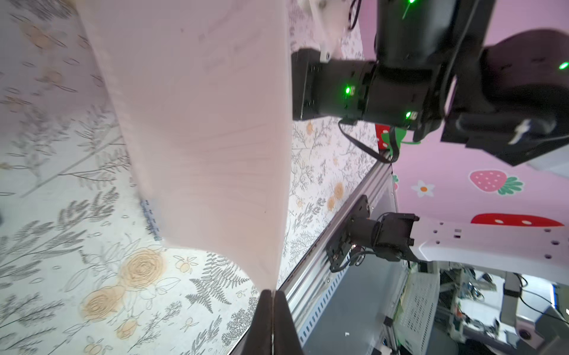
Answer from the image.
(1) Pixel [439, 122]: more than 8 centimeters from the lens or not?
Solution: Yes.
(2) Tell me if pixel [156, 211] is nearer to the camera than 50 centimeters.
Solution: Yes.
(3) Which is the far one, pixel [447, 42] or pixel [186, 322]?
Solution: I think pixel [186, 322].
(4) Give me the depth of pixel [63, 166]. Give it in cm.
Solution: 16.7 centimeters or so.
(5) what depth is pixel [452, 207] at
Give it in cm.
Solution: Pixel [452, 207] sits about 59.0 centimeters away.
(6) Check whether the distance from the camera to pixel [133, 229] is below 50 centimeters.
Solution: Yes.
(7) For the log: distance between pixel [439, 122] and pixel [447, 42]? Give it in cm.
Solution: That's roughly 5.6 centimeters.
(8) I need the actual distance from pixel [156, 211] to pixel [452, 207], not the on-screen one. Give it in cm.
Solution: Approximately 75.2 centimeters.
